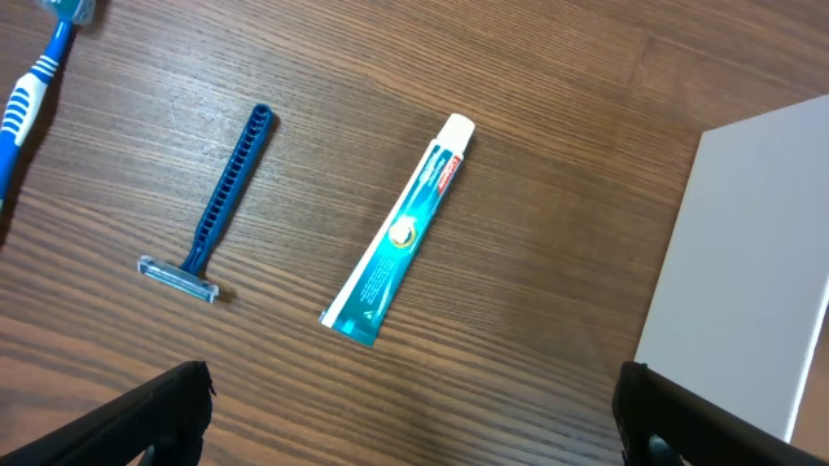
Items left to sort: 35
<question>Sideways adjustment for the razor at x=213, y=206, in cm? Digits only. Count right as positive.</question>
<answer>-11.2</answer>
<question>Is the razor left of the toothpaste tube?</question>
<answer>Yes, the razor is left of the toothpaste tube.</answer>
<question>Nearest to the fingers out of the toothpaste tube at x=398, y=232 and the container at x=744, y=271?</question>
<answer>toothpaste tube</answer>
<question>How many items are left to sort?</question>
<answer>There are 35 items left to sort.</answer>
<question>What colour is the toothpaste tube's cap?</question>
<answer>The cap is white.</answer>
<question>How far does the razor at x=213, y=206 lie from the point of view of this shot, in cm? Digits only.</question>
<answer>23.4</answer>
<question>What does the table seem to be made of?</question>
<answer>The table seems to be made of wood.</answer>
